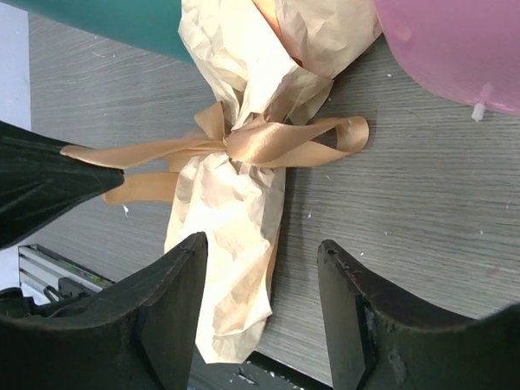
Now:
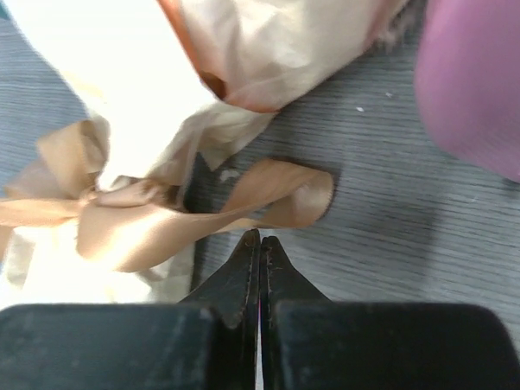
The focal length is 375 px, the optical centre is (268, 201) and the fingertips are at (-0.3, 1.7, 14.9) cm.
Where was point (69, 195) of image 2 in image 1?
[216, 142]
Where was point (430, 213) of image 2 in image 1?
[437, 129]
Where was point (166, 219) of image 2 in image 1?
[278, 127]
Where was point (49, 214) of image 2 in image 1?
[208, 152]
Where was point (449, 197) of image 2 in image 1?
[448, 117]
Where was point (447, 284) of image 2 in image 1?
[452, 170]
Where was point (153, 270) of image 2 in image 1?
[262, 181]
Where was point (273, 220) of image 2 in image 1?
[338, 148]
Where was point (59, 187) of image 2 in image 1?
[209, 138]
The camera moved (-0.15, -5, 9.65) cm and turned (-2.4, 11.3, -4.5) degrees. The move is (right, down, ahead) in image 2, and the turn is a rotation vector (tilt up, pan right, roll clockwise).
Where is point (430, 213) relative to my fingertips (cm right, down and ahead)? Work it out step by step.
Same point in image 1: (437, 129)
Lens distortion: small
With the camera's turn undone = (437, 129) rotated by (2.4, -11.3, 4.5) degrees = (361, 128)
Parallax in y = 128 - 213 = -85 px
Pixels from centre = 128 - 201 = -73 px
Depth = (focal length * move down - pixels from centre * move ahead) / parallax = (375 * (-5) - (-73) * 9.65) / (-85) = (-1875 - (-704.45)) / (-85) = -1170.55 / (-85) = 13.8 cm
Right of the camera = (x - centre x) * depth / focal length = (430 - 268) * 13.8 / 375 = 6.0 cm
Down from the camera = (y - centre y) * depth / focal length = (213 - 201) * 13.8 / 375 = 0.4 cm
From the fingertips = (right, down, depth) - fingertips = (6.0, 0.4, 13.8) - (-0.3, 1.7, 14.9) = (6.3, -1.3, -1.1) cm
Between the fingers? no
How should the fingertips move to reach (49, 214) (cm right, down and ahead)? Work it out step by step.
Same point in image 1: (208, 152)
Lens distortion: small
With the camera's turn undone = (208, 152) rotated by (2.4, -11.3, 4.5) degrees = (133, 125)
Parallax in y = 125 - 214 = -89 px
Pixels from centre = 125 - 201 = -76 px
Depth = (focal length * move down - pixels from centre * move ahead) / parallax = (375 * (-5) - (-76) * 9.65) / (-89) = (-1875 - (-733.4)) / (-89) = -1141.6 / (-89) = 12.8 cm
Right of the camera = (x - centre x) * depth / focal length = (49 - 268) * 12.8 / 375 = -7.5 cm
Down from the camera = (y - centre y) * depth / focal length = (214 - 201) * 12.8 / 375 = 0.4 cm
From the fingertips = (right, down, depth) - fingertips = (-7.5, 0.4, 12.8) - (-0.3, 1.7, 14.9) = (-7.2, -1.3, -2.1) cm
Between the fingers? no
